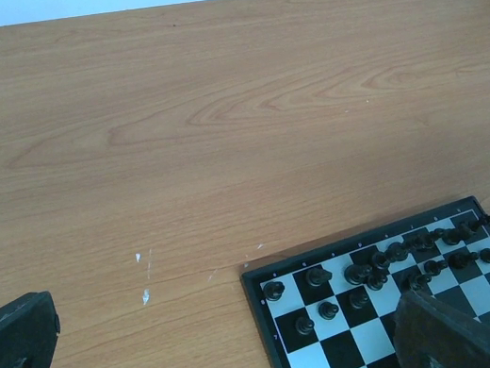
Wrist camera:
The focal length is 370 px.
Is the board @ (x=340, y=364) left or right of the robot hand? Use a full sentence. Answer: With respect to the fingers, the board is located on the right.
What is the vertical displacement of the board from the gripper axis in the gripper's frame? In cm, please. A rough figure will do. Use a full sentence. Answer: Relative to where the jaws point in the wrist view, the board is 21 cm down.
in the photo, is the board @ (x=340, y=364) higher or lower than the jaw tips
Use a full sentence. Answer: The board @ (x=340, y=364) is lower in the photo.
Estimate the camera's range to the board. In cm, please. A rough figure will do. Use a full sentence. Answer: Looking through the camera, the board is about 32 cm away.
